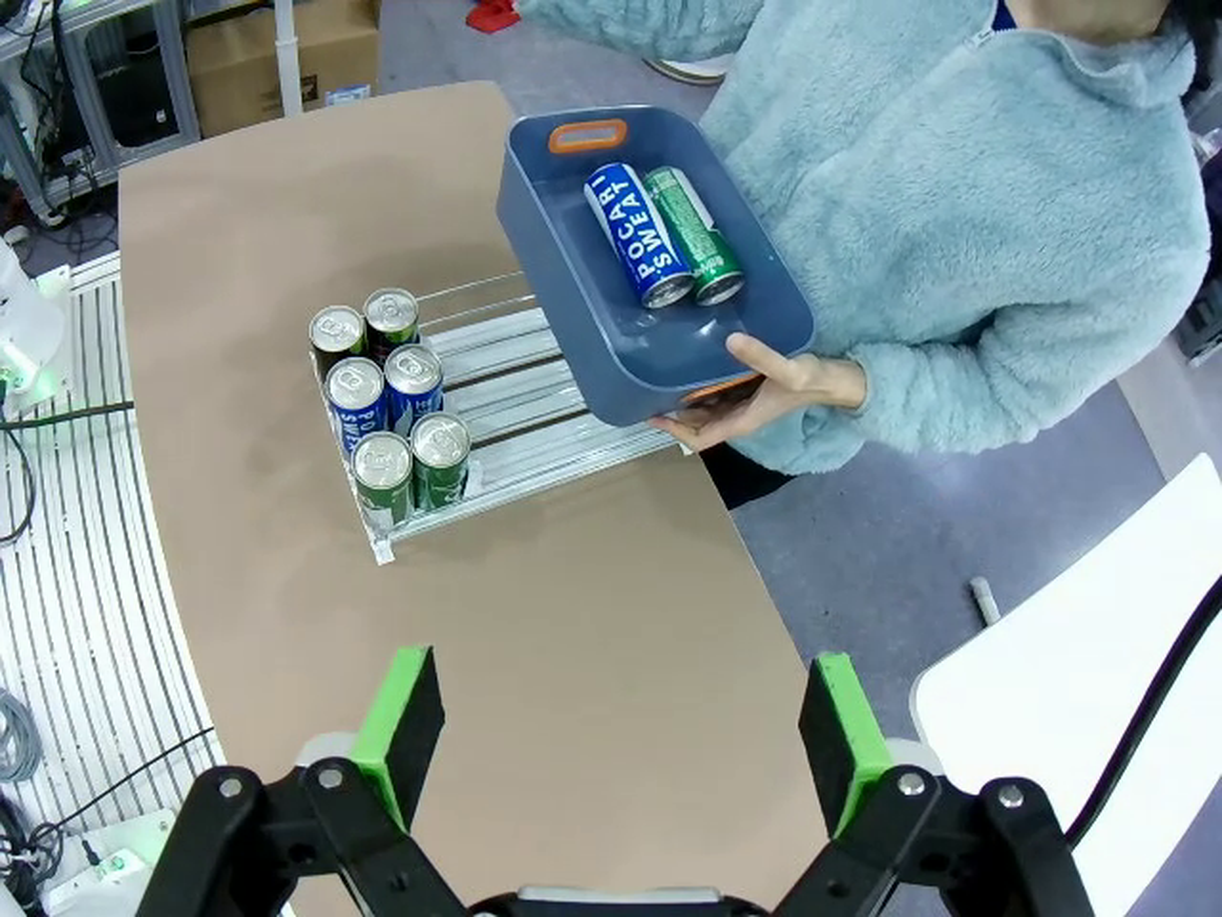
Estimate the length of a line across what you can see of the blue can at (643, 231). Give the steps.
Actual size ≈ 4.8 cm
Edges: (614, 247), (663, 221)
Apparent size = √((663 − 614)² + (247 − 221)²) = 55 px
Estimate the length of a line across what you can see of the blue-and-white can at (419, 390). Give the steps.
Actual size ≈ 4.6 cm
Edges: (390, 390), (442, 390)
Apparent size = 442 − 390 = 52 px
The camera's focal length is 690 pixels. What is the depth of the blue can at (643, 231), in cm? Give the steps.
Distance from the camera = focal length × actual size ÷ apparent size = 690 × 4.8 ÷ 55 = 60.2 cm
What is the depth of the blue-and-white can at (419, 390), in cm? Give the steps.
Distance from the camera = focal length × actual size ÷ apparent size = 690 × 4.6 ÷ 52 = 61.0 cm
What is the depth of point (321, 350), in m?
0.597
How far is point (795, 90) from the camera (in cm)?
55.5
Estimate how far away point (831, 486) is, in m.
1.905
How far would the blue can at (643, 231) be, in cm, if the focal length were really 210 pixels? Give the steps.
Distance from the camera = focal length × actual size ÷ apparent size = 210 × 4.8 ÷ 55 = 18.3 cm
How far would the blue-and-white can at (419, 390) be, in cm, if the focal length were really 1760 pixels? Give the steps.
Distance from the camera = focal length × actual size ÷ apparent size = 1760 × 4.6 ÷ 52 = 155.7 cm
